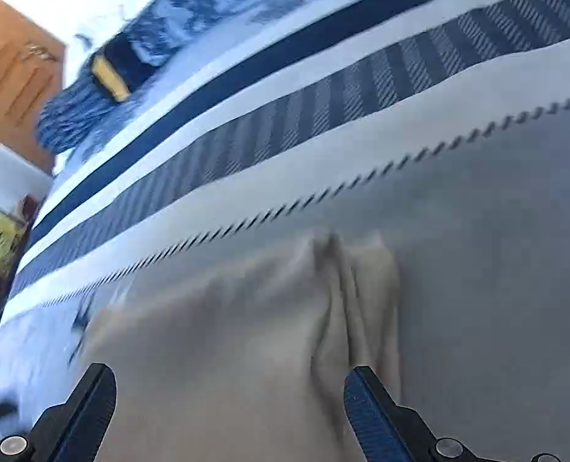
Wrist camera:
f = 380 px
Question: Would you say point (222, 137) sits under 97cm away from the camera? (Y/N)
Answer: Y

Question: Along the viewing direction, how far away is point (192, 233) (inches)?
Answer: That's 13.9in.

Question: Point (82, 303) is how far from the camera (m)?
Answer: The depth is 0.434m.

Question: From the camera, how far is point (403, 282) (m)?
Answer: Around 0.209m.

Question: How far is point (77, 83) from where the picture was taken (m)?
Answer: Estimated at 0.903m.

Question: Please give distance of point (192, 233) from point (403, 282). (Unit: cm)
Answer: I get 21.5cm.

